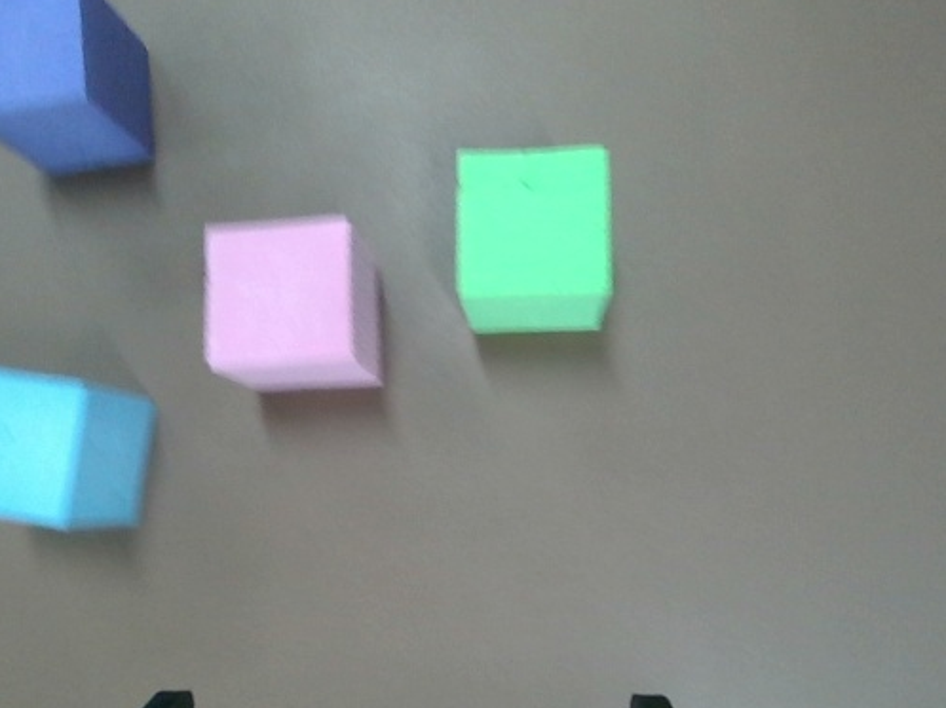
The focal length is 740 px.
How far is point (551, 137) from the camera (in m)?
0.356
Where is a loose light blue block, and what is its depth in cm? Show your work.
Position in the image: (42, 443)
Edges: (34, 527), (58, 377)
Size in the image = √((58 - 34)² + (527 - 377)²) = 152 px
Physical size ≈ 6.4 cm
Depth = focal length × physical size / size in the image = 740 × 6.4 / 152 = 31.2 cm
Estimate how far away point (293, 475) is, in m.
0.361
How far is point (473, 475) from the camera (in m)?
0.353
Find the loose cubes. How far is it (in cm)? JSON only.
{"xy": [295, 306], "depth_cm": 30.3}
